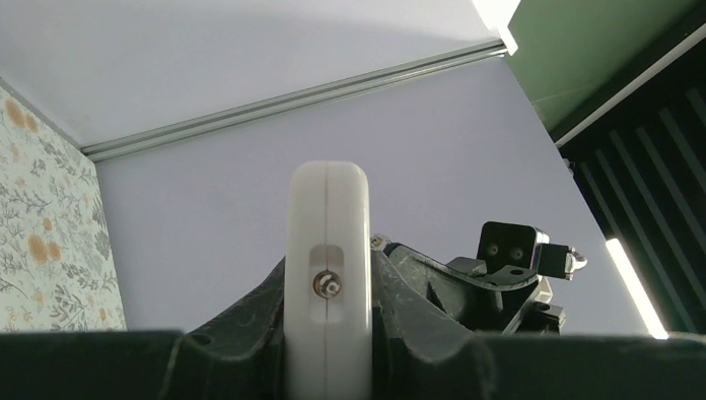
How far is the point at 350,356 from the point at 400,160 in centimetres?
87.2

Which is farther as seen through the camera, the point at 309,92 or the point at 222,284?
the point at 309,92

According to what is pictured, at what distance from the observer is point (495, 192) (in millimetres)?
932

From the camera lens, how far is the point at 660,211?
213.4cm

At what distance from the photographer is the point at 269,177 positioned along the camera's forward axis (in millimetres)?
904

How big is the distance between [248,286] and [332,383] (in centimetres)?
78.9

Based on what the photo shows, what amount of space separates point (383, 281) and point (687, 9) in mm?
2091

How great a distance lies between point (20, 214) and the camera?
539 mm

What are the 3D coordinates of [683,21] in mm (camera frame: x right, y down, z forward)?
(1251, -674, 1662)

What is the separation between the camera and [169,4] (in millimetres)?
617

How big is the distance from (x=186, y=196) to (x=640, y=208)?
7.646ft

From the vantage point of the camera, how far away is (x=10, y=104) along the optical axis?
1.952 feet

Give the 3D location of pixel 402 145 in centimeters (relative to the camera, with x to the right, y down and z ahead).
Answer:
(10.6, -11.8, 95.1)

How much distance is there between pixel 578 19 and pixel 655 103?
2.940 ft

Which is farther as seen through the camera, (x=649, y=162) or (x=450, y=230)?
(x=649, y=162)

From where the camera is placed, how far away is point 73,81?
0.687m

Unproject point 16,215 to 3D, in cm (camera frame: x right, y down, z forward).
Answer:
(-41.8, 2.0, 52.8)

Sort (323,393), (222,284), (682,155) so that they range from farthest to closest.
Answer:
(682,155) > (222,284) > (323,393)

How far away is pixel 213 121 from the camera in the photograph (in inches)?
35.64

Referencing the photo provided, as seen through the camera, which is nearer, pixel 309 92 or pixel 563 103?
pixel 309 92

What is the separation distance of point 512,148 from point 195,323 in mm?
750

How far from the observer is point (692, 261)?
6.737 feet

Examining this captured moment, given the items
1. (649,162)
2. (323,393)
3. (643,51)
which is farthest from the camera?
(649,162)
